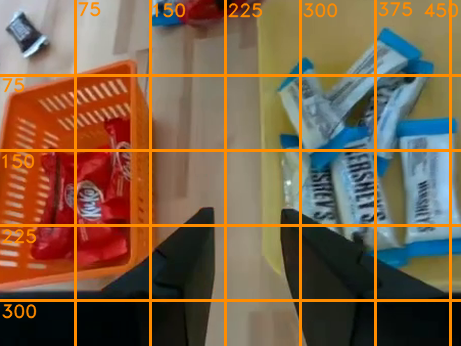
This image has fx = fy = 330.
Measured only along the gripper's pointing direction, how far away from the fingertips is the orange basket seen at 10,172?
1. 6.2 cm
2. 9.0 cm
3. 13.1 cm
3

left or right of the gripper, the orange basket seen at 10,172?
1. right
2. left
2

